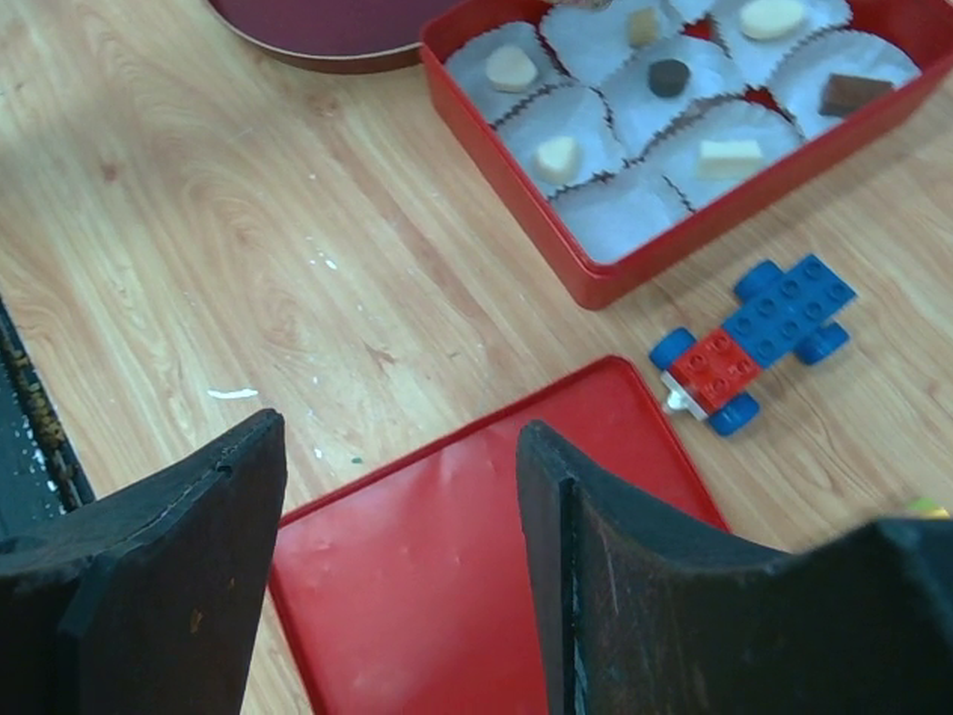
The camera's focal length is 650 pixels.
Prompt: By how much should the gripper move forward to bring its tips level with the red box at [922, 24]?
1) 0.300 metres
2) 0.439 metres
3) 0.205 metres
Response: 1

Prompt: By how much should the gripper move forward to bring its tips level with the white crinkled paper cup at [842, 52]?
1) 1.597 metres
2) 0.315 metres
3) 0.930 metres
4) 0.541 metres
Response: 2

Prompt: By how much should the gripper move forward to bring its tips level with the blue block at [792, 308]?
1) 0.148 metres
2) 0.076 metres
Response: 1

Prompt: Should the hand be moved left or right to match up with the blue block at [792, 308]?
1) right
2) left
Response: 1

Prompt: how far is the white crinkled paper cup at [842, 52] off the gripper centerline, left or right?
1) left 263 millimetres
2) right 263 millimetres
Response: 2

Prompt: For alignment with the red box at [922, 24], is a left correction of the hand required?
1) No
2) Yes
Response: 1

